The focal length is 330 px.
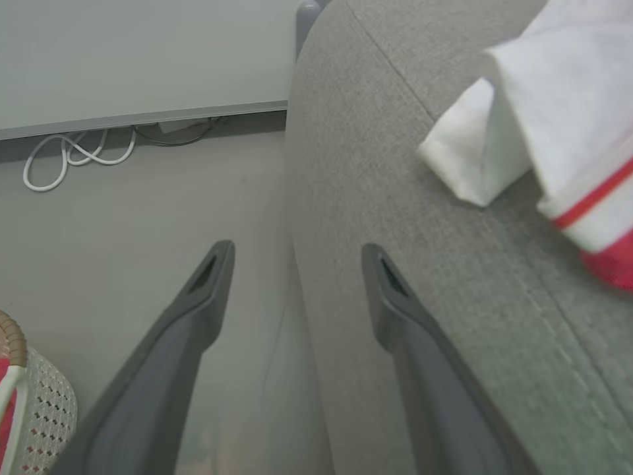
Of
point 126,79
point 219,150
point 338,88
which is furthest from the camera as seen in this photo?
point 219,150

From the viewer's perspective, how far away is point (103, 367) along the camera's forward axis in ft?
1.225

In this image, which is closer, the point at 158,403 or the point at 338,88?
the point at 158,403

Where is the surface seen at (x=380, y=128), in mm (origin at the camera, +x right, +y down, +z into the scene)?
(30, -52, 157)

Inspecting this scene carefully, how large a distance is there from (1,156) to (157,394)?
0.800 metres

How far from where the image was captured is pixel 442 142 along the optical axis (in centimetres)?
11.5

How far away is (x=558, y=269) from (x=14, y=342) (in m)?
0.346

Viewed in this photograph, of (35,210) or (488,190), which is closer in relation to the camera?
(488,190)

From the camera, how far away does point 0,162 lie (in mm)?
566

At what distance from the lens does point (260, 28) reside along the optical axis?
49.8 centimetres

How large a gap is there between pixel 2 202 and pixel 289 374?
0.569 meters

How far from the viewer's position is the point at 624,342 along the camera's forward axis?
0.254 ft

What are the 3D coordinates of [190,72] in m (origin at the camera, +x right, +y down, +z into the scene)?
(-0.210, -0.275, 0.522)

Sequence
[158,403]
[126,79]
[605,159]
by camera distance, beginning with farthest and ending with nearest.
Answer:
[126,79] → [605,159] → [158,403]

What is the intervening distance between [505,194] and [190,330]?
0.101m

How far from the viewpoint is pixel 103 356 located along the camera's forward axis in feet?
1.245

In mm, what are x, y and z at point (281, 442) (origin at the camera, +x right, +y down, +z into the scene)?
(-39, 222, 346)

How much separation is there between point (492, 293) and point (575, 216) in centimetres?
3.1

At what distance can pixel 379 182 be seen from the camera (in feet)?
0.487

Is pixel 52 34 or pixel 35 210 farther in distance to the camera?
pixel 35 210

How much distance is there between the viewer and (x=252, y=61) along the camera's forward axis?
0.534 meters

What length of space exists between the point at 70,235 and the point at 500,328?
1.925ft

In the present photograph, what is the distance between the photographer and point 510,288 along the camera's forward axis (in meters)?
0.096
